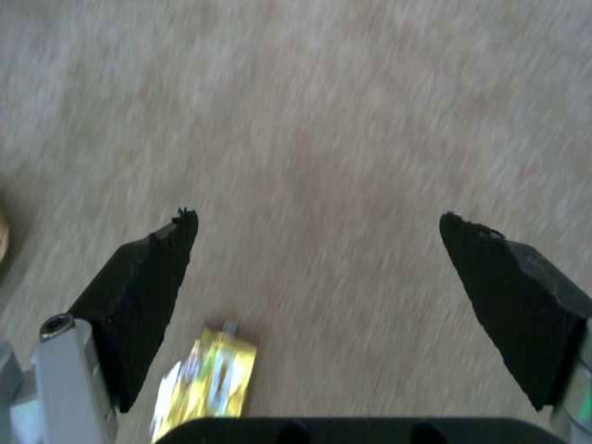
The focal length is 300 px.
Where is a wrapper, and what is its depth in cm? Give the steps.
Location: (206, 382)
Endpoints: (163, 376), (246, 397)
Size in the image = √((246 - 163)² + (397 - 376)²) = 86 px
Physical size ≈ 7.0 cm
Distance from the camera = focal length × physical size / size in the image = 300 × 7.0 / 86 = 24.4 cm
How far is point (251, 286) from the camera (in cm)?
27.1
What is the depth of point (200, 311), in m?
0.270
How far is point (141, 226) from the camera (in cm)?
27.5
